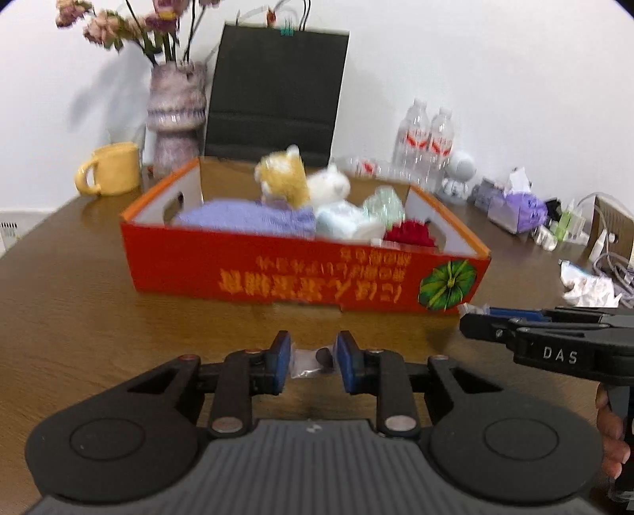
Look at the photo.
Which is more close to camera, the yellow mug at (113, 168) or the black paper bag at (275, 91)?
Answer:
The nearer one is the yellow mug.
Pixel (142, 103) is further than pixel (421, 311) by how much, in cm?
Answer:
About 29.7 cm further away.
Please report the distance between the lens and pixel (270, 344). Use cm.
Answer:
Estimated at 21.7 cm.
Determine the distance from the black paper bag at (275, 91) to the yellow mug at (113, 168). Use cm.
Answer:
Estimated: 33.5 cm.
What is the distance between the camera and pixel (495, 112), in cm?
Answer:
Close to 62.1 cm.
